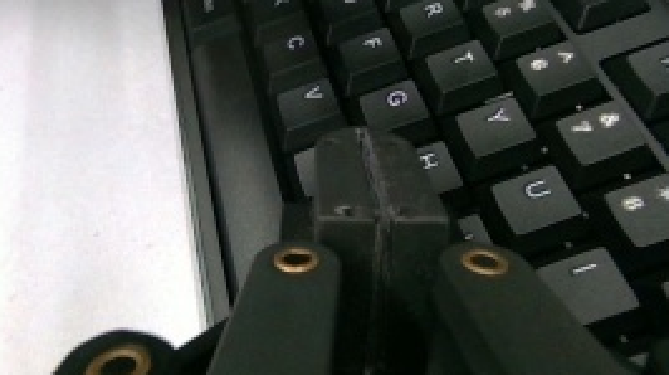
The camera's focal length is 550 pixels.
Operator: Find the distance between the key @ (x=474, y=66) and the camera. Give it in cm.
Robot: 13.3
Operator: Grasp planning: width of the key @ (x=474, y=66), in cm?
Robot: 1.6
